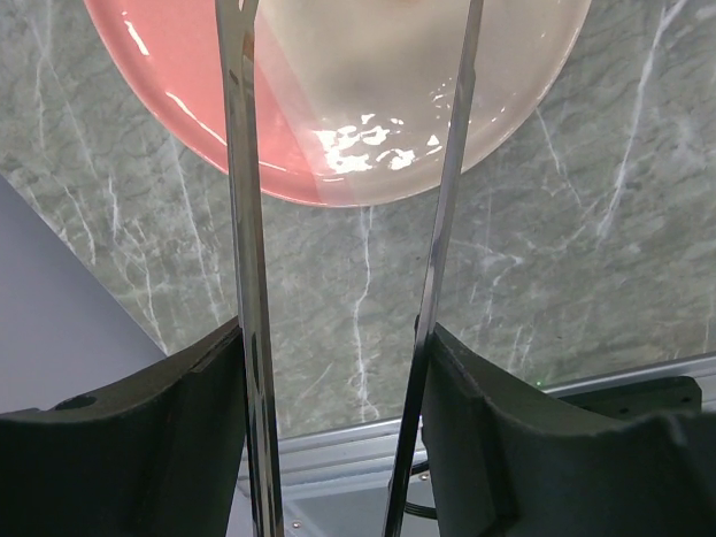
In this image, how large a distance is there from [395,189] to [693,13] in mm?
145

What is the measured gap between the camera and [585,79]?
0.206 metres

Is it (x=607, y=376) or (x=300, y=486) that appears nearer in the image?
(x=607, y=376)

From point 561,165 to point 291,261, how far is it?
0.161 m

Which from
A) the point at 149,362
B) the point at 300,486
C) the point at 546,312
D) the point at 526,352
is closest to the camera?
the point at 546,312

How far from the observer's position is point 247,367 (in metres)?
0.128

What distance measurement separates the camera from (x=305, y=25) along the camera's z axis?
0.638ft

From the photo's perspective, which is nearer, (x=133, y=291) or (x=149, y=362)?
(x=133, y=291)

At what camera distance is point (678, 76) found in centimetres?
20.3

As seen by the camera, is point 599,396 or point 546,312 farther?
point 599,396

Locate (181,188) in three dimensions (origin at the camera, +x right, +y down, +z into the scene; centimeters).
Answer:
(-10.0, -4.6, 25.4)

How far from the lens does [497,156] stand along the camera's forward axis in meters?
0.231

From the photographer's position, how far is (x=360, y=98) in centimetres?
21.1

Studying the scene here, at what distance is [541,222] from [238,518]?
0.391 m

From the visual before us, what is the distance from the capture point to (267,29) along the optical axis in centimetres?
19.6

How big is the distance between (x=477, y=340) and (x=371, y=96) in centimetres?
17.9

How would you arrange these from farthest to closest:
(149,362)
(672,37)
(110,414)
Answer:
(149,362) → (672,37) → (110,414)

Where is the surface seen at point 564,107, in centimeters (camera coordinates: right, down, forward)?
(9.9, -7.7, 21.4)

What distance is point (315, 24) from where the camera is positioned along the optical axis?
19.4cm

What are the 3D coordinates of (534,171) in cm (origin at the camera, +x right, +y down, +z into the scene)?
(9.2, -5.0, 23.4)

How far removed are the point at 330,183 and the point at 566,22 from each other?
12.5 cm

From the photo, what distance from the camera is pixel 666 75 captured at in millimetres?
203

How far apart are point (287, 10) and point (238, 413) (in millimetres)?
166
